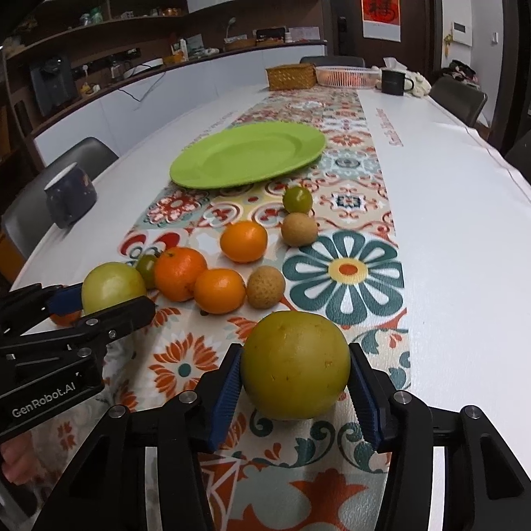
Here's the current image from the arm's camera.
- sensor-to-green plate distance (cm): 33
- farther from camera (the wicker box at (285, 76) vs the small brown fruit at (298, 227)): wicker box
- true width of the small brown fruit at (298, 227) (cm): 3
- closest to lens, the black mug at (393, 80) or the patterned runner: patterned runner
